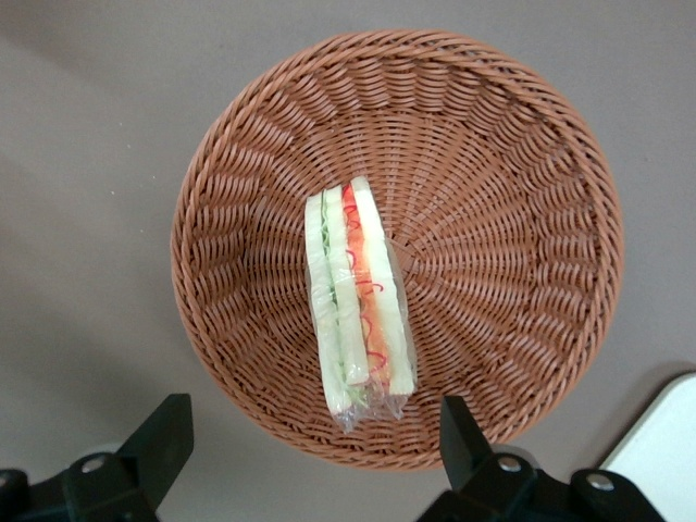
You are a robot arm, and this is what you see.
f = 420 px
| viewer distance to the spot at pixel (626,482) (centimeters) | 9.6 |
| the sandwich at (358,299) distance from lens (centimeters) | 23.6 |
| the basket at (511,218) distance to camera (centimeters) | 30.5 |
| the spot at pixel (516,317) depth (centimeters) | 32.0 |
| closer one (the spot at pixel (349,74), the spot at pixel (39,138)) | spot at pixel (349,74) |
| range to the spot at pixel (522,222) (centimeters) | 30.7 |
